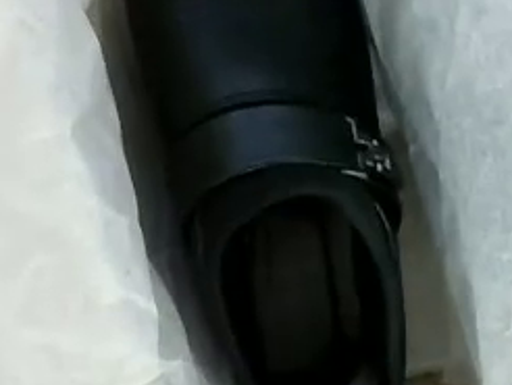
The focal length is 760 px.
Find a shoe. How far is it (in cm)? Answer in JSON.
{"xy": [242, 3], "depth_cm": 22.6}
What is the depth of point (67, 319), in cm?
23.1
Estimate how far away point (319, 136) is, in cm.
22.8
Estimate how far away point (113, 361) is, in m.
0.230
